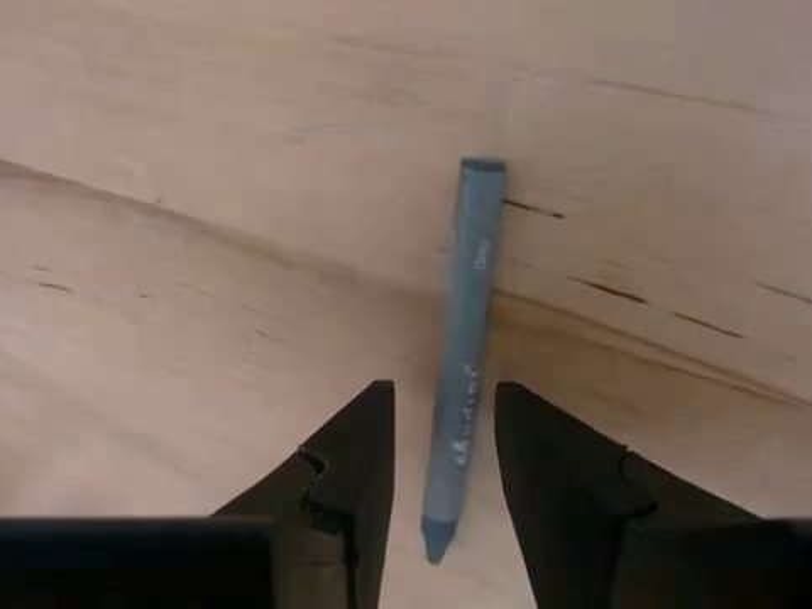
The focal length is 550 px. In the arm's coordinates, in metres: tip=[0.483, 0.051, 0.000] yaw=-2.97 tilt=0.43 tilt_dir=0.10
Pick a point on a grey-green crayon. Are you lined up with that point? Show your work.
Grey-green crayon: at (462, 354)
Going straight down, the gripper lands at: (452, 401)
Error right in the picture ≈ 0.001 m
Error up in the picture ≈ 0.010 m
Picture right, in the arm's axes = (cos(yaw), sin(yaw)) = (cos(-2.97), sin(-2.97)) = (-0.985, -0.171)
Picture up, in the arm's axes = (-sin(yaw), cos(yaw)) = (0.171, -0.985)
Move = error right × picture right + error up × picture up = 0.001 × (-0.985, -0.171) + 0.010 × (0.171, -0.985) = (0.001, -0.010) m
Goal = tip + move = (0.483, 0.051) + (0.001, -0.010) = (0.484, 0.041) m
Length of the move = √(0.001² + (-0.010)²) = 0.010 m
Lined up (within 0.02 m)? 0.010 < 0.02, so yes
